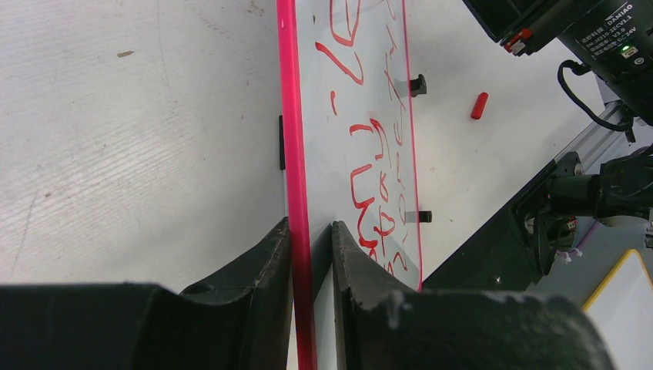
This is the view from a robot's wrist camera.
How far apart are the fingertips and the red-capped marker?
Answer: Approx. 15.8 inches
